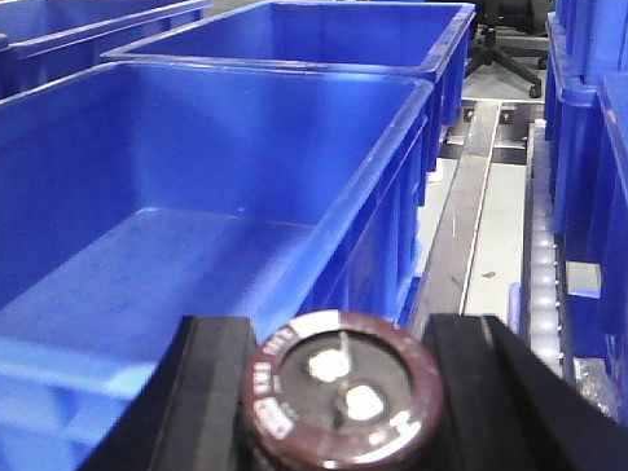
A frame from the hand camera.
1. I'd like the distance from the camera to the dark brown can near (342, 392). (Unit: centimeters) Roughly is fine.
9
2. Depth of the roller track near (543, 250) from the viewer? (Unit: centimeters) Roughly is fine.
61
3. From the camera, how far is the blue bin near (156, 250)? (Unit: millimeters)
601
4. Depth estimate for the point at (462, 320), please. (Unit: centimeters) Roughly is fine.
11
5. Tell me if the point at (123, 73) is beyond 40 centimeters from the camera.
Yes.
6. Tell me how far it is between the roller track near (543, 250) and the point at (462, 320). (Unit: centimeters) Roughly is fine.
53
